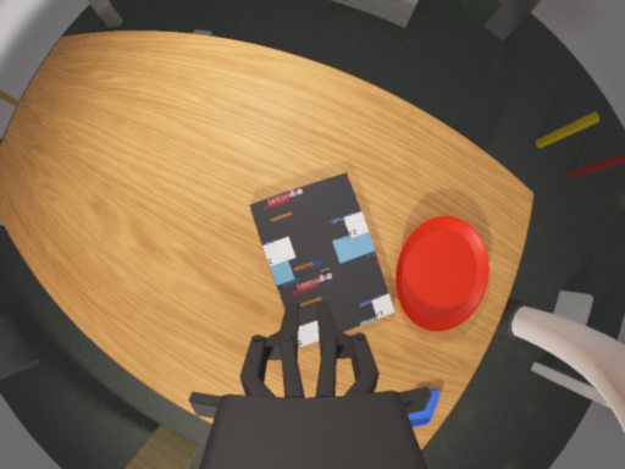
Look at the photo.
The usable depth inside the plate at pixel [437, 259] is 1.9 centimeters.
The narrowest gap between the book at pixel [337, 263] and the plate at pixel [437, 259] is 1.4 centimeters.
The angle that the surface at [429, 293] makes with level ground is 0 deg.
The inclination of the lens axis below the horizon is 86 deg.
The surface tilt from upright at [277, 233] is 90 deg.
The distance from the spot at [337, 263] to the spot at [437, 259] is 18.6 centimeters.
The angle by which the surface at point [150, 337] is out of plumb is 90 deg.
